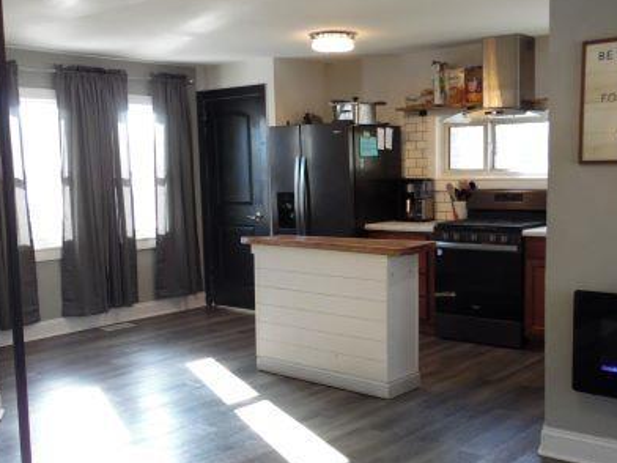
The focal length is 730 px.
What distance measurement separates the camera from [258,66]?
6676 mm

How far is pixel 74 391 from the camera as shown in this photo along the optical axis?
4.60m

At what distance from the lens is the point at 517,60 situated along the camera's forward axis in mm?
5452

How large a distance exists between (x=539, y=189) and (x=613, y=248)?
2.71 metres

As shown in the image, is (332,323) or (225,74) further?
(225,74)

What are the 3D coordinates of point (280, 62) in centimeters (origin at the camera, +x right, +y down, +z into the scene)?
(-24, -150, 662)

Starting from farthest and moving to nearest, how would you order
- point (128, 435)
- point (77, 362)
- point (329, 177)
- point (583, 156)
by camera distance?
point (329, 177) > point (77, 362) > point (128, 435) > point (583, 156)

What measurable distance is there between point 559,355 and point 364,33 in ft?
9.78

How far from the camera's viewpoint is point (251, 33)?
17.4 ft

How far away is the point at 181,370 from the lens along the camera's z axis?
4.99 metres

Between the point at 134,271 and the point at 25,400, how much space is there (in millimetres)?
4320

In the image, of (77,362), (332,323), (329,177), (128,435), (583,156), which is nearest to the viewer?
(583,156)

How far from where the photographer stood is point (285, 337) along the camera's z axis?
4764mm

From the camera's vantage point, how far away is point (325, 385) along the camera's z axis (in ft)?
14.9

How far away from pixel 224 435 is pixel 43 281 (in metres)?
3.01

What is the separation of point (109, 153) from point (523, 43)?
11.4 ft

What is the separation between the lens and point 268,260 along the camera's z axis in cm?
482

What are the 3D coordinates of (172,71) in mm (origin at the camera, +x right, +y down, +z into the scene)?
(-1260, -1478, 6924)

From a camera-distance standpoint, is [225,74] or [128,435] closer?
[128,435]

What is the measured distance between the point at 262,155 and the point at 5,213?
4569mm

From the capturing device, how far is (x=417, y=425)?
3793mm

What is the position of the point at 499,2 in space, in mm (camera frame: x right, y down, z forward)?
(1126, -1344, 4345)
